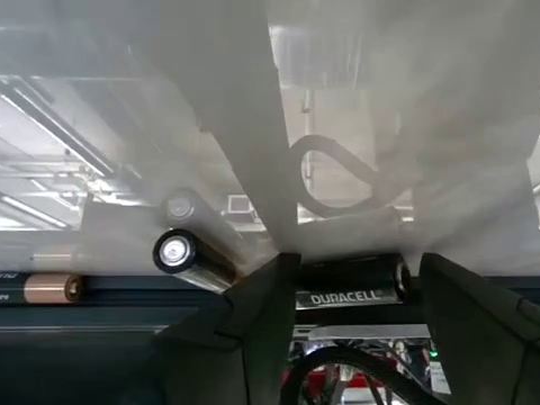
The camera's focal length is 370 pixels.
If the black duracell battery at pixel [348, 297] drifted to the right in the image, would it gain clearance from the copper-topped battery at pixel [45, 289]?
yes
To make the copper-topped battery at pixel [45, 289]'s bounding box enclose the black duracell battery at pixel [348, 297] as well, do you extend it on the right or left side?
right
